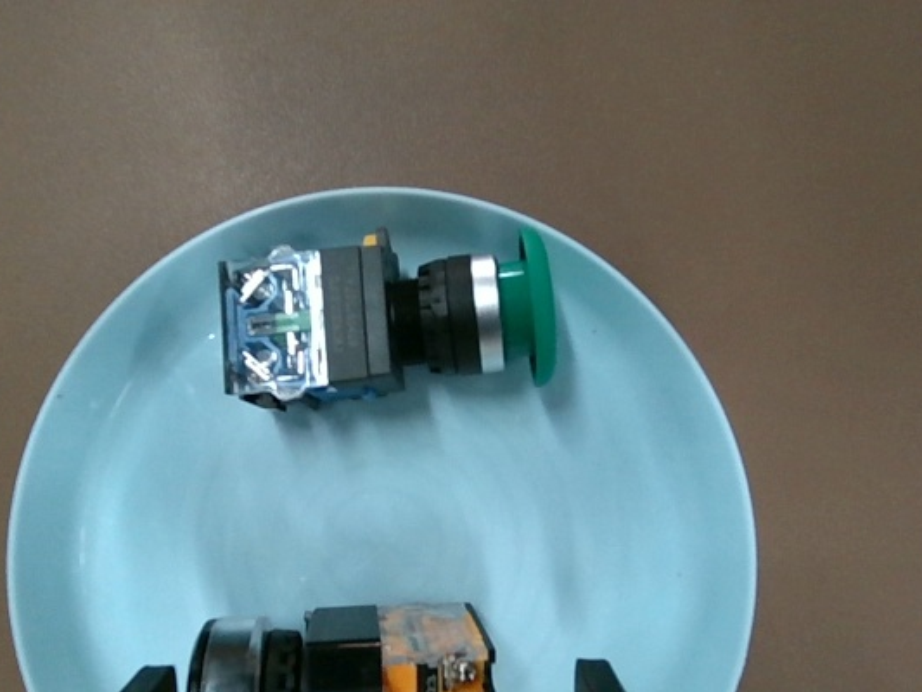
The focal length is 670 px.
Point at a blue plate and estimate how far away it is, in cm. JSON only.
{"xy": [580, 506], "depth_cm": 17.8}
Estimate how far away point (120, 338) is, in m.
0.173
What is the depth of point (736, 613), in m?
0.162
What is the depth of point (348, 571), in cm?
18.0
